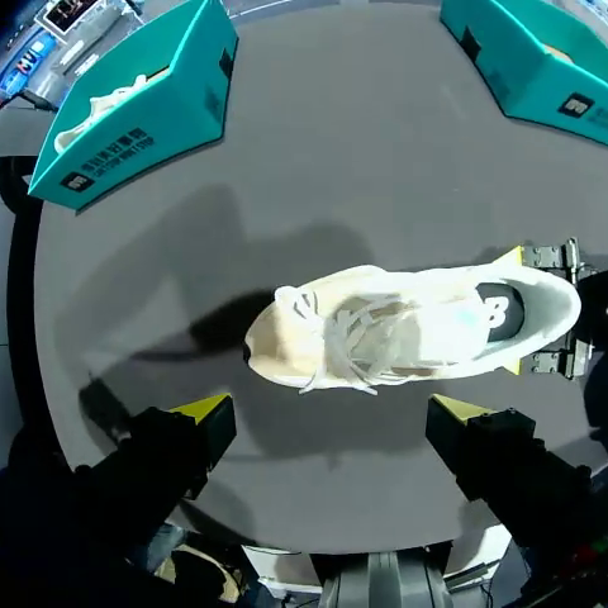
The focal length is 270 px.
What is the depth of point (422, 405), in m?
0.27
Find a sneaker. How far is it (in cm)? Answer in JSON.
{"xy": [403, 328], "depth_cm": 17.6}
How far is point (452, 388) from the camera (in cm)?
26.5
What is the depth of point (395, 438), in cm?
26.8
